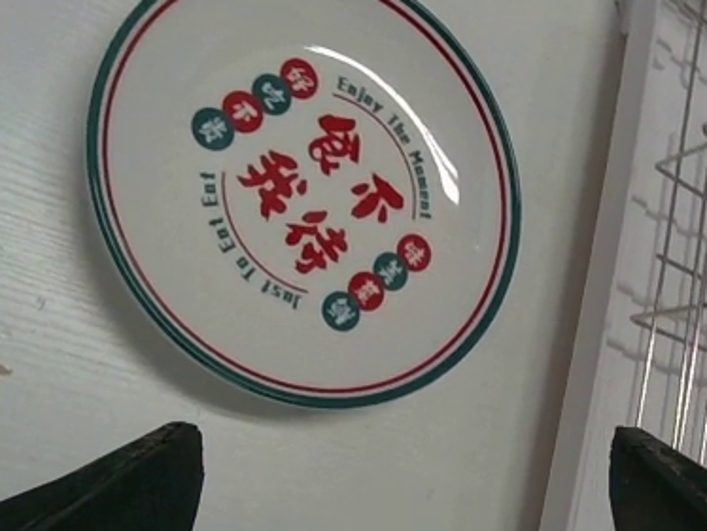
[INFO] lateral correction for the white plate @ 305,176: left
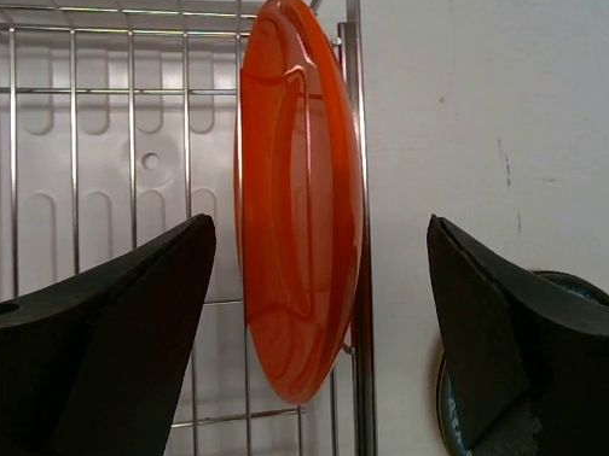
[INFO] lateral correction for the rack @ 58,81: left
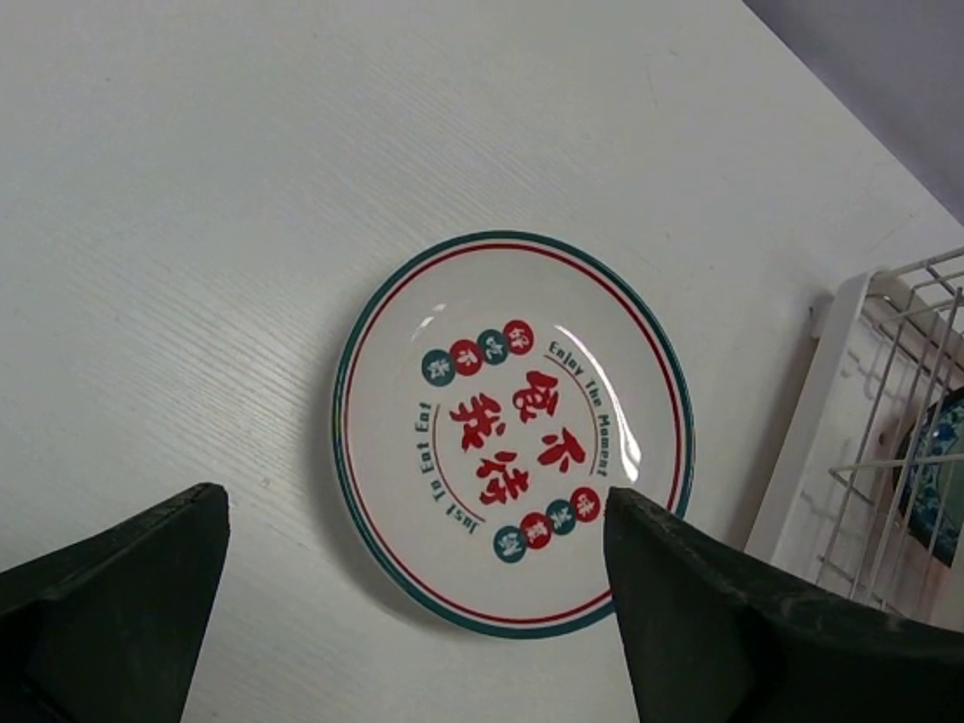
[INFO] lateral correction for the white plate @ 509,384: right
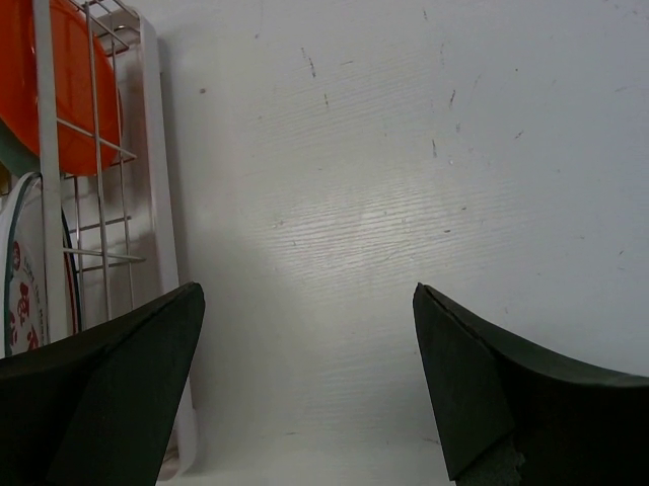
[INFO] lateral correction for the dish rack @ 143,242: left
